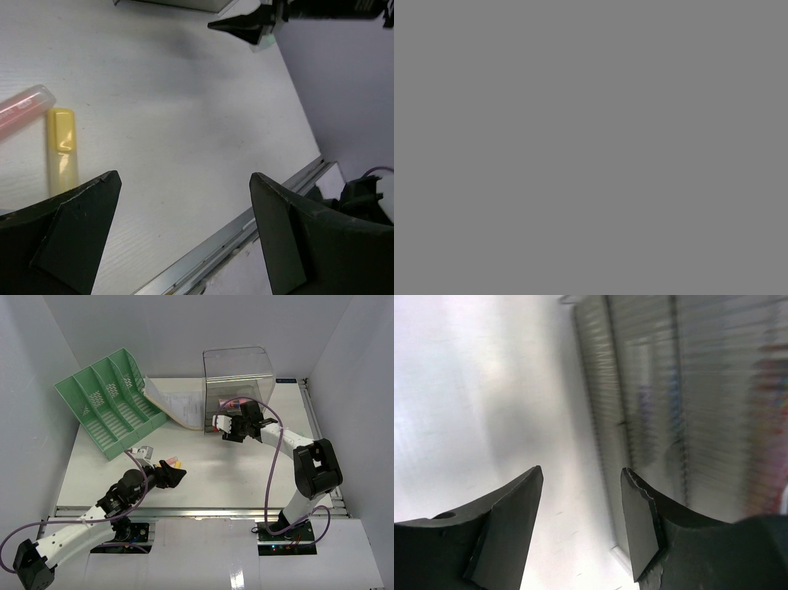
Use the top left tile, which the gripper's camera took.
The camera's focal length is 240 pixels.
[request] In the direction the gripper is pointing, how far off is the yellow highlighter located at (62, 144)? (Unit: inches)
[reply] 2.3 inches
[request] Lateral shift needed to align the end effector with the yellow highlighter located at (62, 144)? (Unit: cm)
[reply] Left: 11.3 centimetres
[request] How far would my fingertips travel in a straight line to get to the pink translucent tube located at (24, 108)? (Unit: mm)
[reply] 162 millimetres
